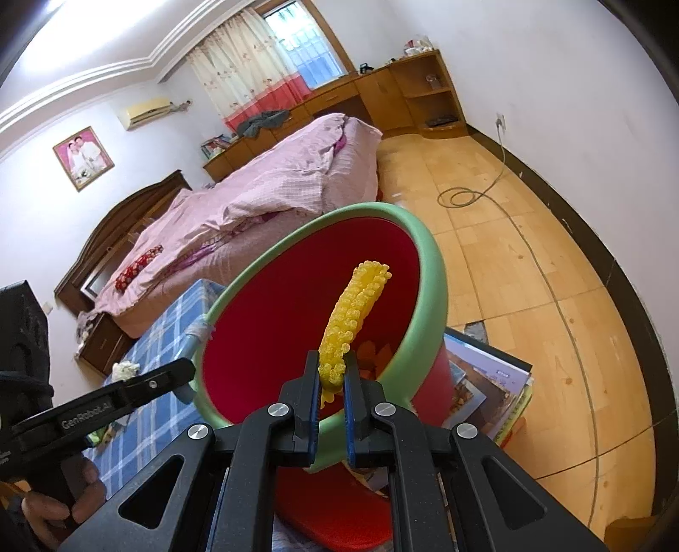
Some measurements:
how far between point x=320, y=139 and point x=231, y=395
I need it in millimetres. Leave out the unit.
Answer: 1309
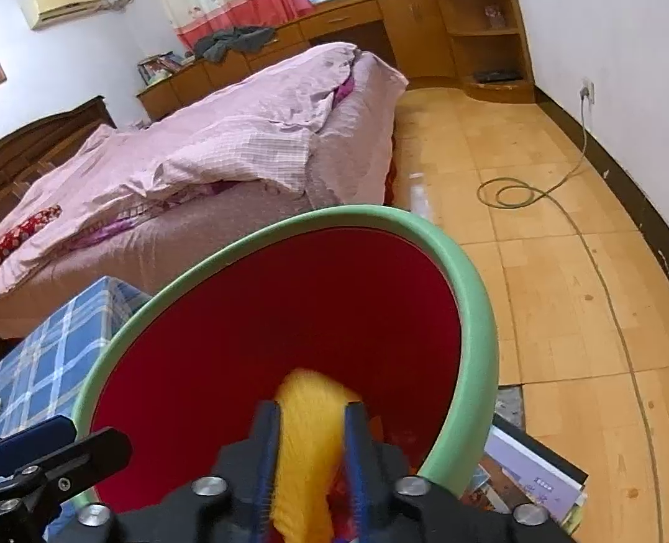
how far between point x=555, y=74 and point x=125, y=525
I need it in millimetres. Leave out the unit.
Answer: 2004
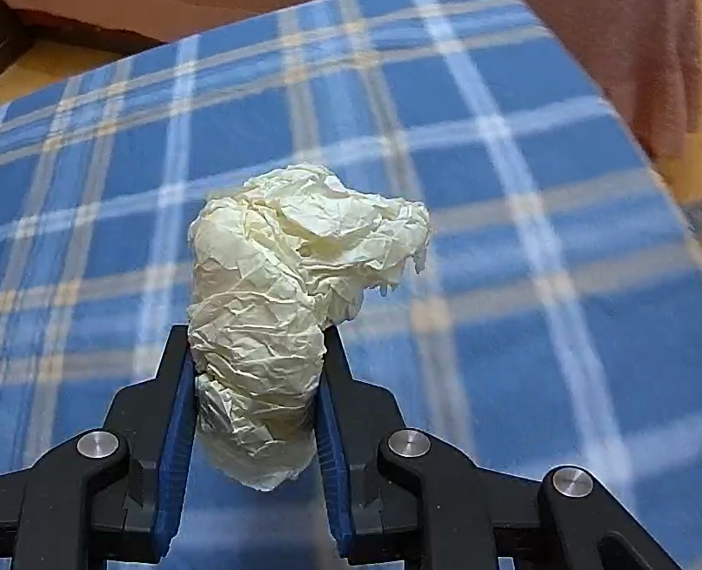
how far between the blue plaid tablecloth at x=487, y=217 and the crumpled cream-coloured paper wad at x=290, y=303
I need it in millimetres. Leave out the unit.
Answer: 117
